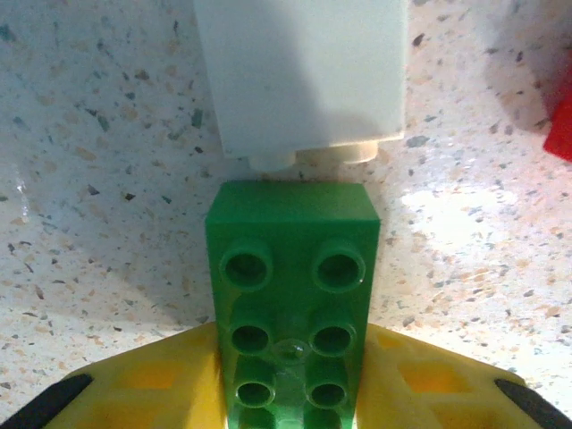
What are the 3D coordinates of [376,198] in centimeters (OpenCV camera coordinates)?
(2.1, -0.4, 8.2)

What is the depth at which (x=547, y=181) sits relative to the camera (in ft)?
0.262

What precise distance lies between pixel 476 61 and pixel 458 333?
0.075 m

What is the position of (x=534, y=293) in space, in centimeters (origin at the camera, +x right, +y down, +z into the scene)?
(6.8, 2.2, 9.5)

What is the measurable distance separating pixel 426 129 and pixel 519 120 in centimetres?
2.0

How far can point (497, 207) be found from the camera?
3.26 inches

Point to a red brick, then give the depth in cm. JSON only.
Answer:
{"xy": [562, 134], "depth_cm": 6.7}

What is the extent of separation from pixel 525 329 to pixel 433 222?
0.163 feet

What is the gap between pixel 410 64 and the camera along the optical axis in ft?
0.225

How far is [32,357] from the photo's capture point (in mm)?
106

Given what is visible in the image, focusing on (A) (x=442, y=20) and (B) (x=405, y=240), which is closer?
(A) (x=442, y=20)

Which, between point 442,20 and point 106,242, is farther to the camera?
point 106,242

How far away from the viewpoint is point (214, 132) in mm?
75

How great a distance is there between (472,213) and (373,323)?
4.0cm

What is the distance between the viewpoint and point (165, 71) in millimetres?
69

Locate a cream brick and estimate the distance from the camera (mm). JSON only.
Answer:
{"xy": [299, 76], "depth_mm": 55}

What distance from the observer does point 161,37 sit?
66 mm

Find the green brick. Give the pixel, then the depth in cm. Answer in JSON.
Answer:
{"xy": [290, 295], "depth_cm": 6.9}

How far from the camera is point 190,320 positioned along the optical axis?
99 mm

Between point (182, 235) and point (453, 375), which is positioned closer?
point (453, 375)
